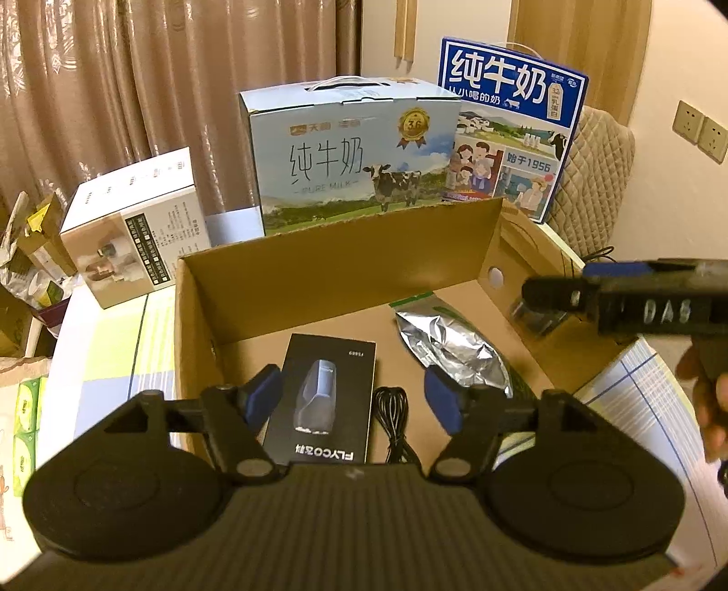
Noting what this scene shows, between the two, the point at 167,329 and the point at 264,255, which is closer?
the point at 264,255

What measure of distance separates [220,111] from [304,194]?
0.98 metres

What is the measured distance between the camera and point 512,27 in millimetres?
403

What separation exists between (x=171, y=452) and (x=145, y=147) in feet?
4.35

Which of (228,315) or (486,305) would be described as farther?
(486,305)

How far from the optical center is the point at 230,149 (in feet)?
3.95

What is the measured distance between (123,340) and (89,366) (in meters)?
0.06

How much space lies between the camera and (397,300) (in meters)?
0.39

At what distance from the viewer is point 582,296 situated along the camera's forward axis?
135 millimetres

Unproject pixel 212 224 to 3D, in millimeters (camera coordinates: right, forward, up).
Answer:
(-219, 484, 99)

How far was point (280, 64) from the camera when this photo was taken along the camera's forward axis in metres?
1.00

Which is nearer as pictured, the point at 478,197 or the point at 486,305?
the point at 486,305

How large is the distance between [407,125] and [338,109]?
0.311 ft

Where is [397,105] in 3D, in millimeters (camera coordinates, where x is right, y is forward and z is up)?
(50, 357, 216)

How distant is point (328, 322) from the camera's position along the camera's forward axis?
1.204ft

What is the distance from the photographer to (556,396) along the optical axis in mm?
85

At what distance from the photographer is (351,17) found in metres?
0.92

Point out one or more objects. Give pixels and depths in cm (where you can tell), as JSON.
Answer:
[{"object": "coiled black cable", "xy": [393, 416]}, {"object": "open cardboard box", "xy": [345, 254], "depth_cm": 31.2}, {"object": "black FLYCO package", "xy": [326, 395], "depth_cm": 26.5}, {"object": "light blue milk carton case", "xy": [355, 154], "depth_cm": 38.5}, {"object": "dark blue milk box", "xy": [509, 136], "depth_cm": 43.9}, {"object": "silver foil pouch", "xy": [455, 345], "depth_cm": 31.2}]
